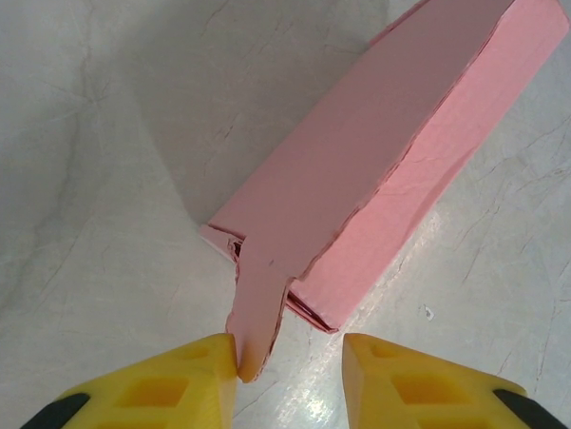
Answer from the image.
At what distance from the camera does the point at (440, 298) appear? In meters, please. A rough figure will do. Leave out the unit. 0.24
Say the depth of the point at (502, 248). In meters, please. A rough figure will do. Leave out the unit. 0.25
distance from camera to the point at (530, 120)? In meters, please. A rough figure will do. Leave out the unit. 0.26
